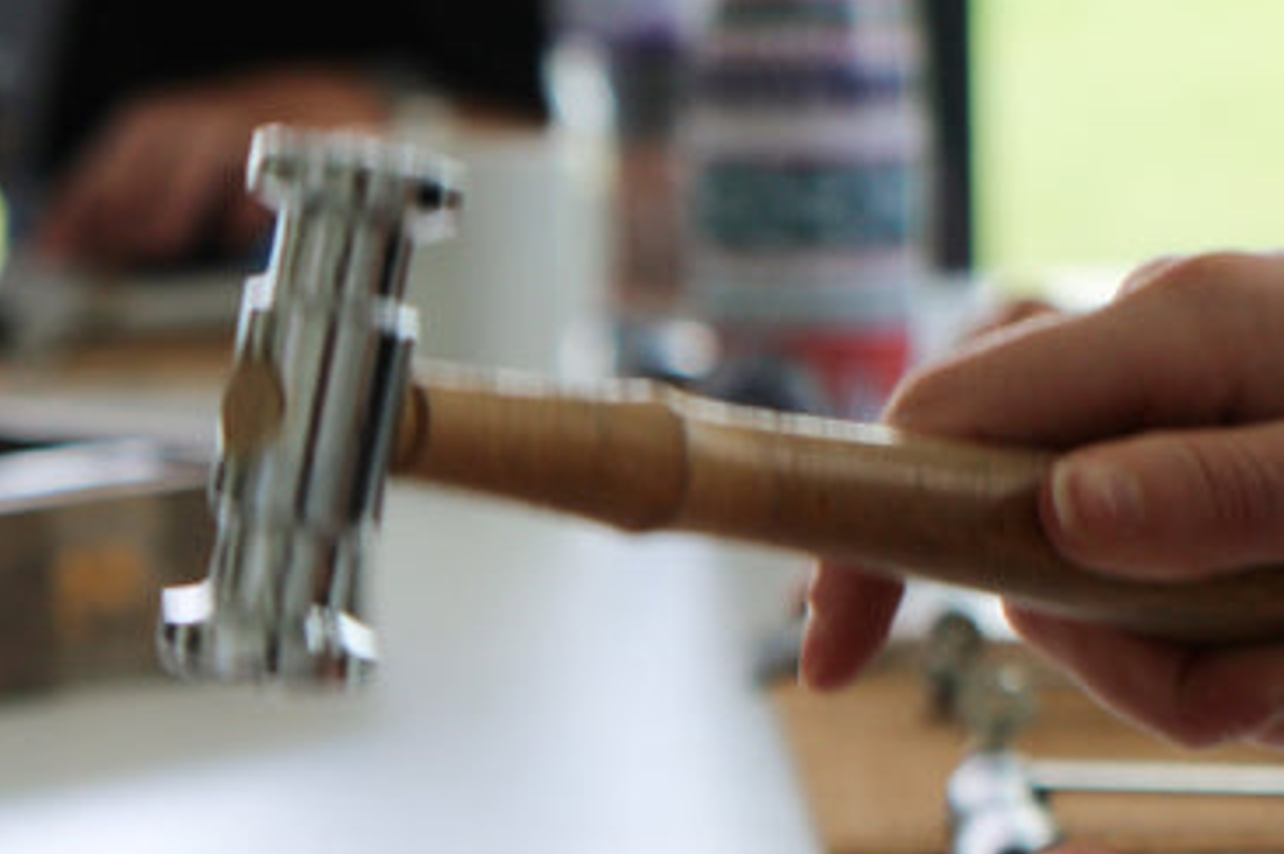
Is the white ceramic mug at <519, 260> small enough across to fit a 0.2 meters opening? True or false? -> true
